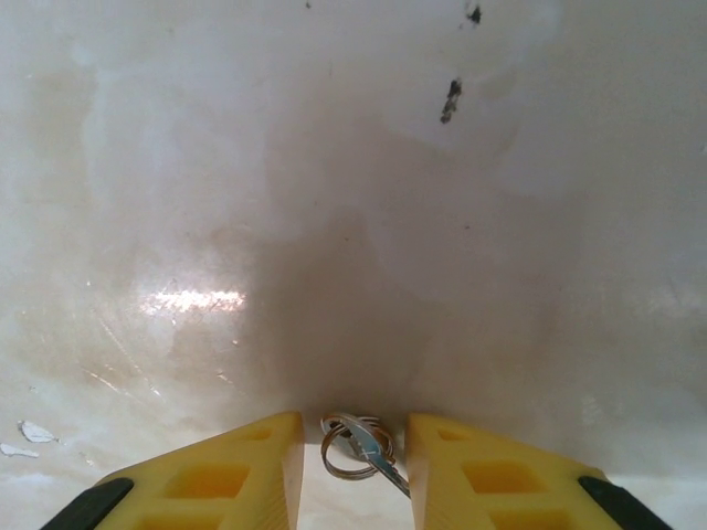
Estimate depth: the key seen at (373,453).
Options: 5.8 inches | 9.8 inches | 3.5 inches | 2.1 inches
3.5 inches
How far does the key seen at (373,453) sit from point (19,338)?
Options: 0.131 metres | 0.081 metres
0.081 metres
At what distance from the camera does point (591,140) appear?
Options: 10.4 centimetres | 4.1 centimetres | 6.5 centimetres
6.5 centimetres
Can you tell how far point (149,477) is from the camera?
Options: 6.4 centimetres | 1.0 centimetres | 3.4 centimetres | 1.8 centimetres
6.4 centimetres
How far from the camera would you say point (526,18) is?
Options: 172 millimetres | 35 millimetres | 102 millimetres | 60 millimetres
60 millimetres
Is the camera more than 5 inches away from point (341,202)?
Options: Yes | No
No
